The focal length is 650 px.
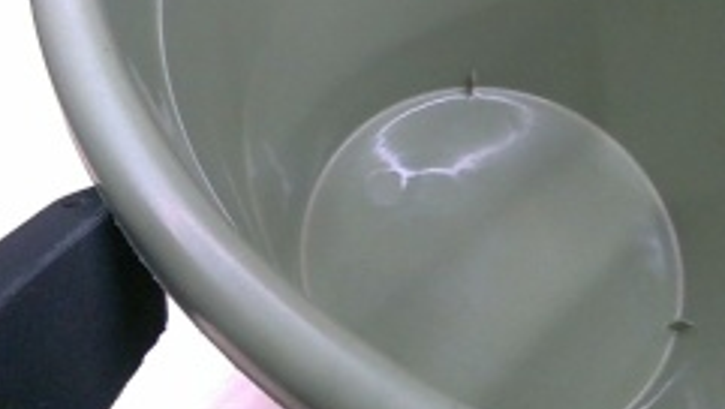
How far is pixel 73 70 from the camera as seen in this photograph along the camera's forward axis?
79 mm

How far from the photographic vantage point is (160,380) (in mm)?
259

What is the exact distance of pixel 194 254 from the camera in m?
0.069

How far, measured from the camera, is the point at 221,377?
25.9cm

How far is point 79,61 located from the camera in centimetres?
7.9

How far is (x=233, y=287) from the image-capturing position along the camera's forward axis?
0.222 ft

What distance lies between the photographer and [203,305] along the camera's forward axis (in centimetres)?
6.9

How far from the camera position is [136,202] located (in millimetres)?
72

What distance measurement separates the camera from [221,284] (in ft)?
0.223
